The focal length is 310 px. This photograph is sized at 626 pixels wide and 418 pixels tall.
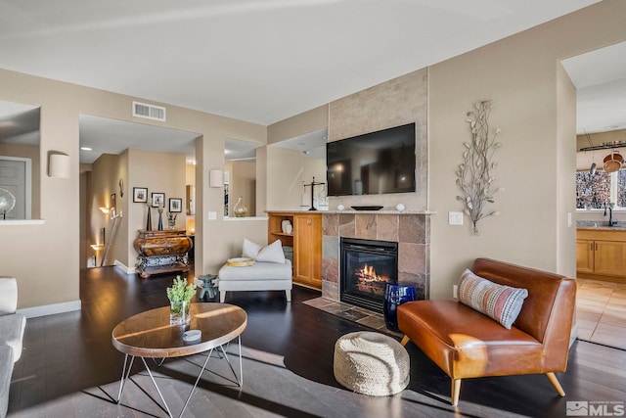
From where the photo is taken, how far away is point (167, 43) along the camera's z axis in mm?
2814

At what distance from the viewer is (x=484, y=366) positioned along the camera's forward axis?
1.92m

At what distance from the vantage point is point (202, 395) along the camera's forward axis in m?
2.00

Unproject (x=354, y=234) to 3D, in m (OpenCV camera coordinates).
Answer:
(0.54, 0.33, 4.00)

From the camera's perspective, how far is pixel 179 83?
371cm

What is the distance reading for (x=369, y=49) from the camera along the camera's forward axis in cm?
298

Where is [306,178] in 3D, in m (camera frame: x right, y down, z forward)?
(-0.16, -0.75, 7.61)

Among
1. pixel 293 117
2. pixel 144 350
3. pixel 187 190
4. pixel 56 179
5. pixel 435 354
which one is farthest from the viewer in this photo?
pixel 187 190

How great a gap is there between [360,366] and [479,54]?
2.98 meters

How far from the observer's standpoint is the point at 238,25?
256 centimetres

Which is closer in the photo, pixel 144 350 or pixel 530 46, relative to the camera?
pixel 144 350

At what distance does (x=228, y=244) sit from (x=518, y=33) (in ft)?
14.8

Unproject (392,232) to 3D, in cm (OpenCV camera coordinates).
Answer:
(93, 27, 358)

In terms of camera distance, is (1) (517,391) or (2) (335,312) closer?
(1) (517,391)

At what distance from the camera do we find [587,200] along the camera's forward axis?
559 cm

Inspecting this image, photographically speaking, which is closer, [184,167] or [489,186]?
[489,186]

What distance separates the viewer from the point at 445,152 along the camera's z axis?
3.21 m

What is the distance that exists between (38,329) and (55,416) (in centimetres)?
183

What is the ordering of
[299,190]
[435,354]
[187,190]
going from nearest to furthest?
[435,354]
[299,190]
[187,190]

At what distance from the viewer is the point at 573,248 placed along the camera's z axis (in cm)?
302

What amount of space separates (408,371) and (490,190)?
1.80 m

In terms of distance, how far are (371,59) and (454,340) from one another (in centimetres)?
268

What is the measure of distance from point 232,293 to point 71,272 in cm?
196
